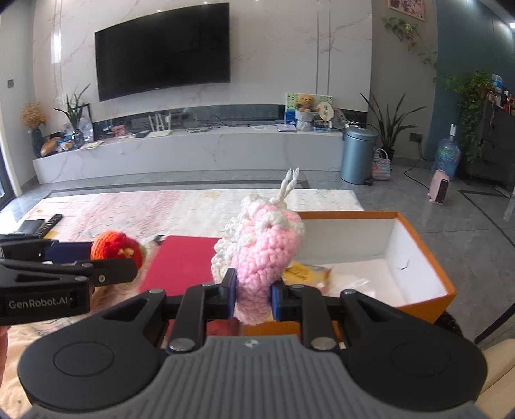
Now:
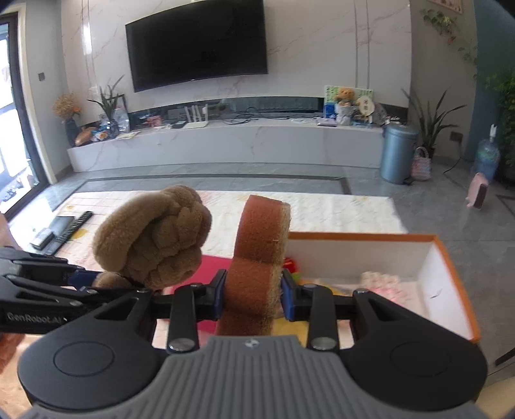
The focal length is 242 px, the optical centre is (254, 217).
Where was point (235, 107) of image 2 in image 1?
[197, 116]
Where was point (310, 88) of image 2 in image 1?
[271, 95]
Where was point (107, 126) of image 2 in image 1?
[72, 136]
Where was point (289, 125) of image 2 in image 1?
[250, 132]
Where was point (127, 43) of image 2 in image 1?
[96, 51]
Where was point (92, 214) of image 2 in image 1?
[62, 217]
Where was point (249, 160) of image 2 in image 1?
[211, 167]
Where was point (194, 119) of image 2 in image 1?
[157, 128]
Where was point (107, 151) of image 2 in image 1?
[72, 161]
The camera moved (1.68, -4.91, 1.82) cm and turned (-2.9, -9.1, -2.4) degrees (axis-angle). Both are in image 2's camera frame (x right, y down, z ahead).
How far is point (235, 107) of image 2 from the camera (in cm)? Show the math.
In image 1: (197, 116)
Lens distortion: too large to triangulate
Depth by eye ≈ 189.8 cm
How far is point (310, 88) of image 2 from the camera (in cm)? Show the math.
In image 1: (271, 95)
Lens distortion: too large to triangulate
Depth by eye ≈ 169.4 cm
